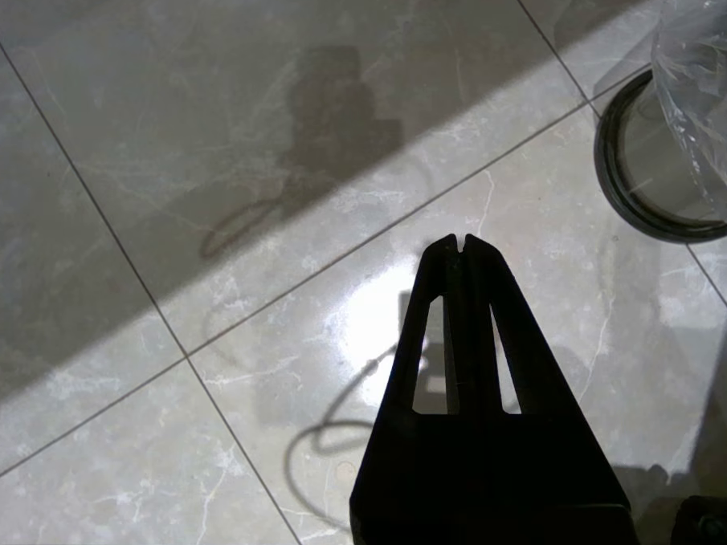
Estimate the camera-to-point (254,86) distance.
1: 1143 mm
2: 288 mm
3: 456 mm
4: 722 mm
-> 4
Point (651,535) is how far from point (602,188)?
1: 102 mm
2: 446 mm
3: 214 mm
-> 2
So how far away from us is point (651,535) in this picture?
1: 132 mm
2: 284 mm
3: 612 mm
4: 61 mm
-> 3
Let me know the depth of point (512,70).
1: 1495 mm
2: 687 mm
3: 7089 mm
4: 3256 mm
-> 2
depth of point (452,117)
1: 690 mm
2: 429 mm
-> 1
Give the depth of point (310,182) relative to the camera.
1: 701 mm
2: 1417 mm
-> 1
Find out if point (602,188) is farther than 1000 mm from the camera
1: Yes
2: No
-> 2
